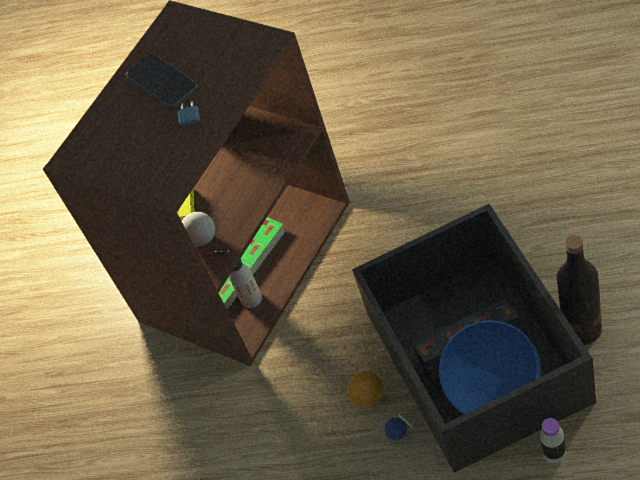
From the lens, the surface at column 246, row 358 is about 2.61 m away.
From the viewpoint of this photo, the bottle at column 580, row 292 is 2.35 m away.
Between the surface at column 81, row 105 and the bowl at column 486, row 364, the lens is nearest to the bowl at column 486, row 364.
